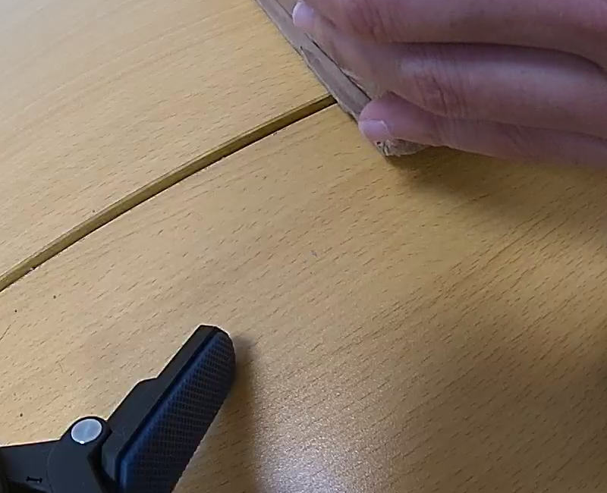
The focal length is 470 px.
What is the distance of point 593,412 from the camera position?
0.10 m

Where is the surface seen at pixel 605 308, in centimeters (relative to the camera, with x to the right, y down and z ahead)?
(8.2, 2.0, 11.0)

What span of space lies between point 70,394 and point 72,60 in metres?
0.19

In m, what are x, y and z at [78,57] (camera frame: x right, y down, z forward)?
(-0.137, -0.101, 0.233)

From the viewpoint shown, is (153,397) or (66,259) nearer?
(153,397)

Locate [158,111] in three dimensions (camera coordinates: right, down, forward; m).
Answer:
(-0.064, -0.055, 0.188)

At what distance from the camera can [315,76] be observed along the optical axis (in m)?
0.18

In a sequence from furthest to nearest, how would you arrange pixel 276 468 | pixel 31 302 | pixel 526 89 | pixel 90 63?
pixel 90 63 > pixel 31 302 > pixel 276 468 > pixel 526 89

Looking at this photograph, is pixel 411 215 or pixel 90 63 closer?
pixel 411 215

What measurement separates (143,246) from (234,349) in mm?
54

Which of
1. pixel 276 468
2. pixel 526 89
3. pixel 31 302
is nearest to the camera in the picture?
pixel 526 89

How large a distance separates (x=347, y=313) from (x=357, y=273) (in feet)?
0.04

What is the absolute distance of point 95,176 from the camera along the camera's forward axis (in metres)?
0.18

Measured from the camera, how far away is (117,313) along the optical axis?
5.70 inches

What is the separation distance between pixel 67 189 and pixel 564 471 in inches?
7.78

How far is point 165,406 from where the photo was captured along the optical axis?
0.09 metres

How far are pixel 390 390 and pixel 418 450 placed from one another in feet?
0.06

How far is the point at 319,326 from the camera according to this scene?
12.8 centimetres

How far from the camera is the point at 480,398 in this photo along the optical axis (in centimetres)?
10.8

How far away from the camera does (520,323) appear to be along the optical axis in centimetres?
11.4

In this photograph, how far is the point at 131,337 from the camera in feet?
0.46
